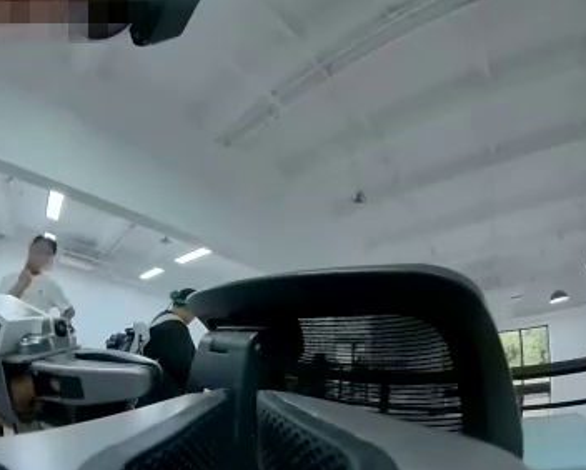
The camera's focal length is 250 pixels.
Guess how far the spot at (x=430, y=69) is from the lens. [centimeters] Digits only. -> 260.7
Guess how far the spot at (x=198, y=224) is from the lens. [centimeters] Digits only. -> 317.8
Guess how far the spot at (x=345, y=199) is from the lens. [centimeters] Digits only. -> 428.1
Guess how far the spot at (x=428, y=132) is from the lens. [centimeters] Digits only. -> 329.8
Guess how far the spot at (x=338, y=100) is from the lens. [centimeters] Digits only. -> 287.9
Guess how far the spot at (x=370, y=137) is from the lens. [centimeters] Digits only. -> 333.1
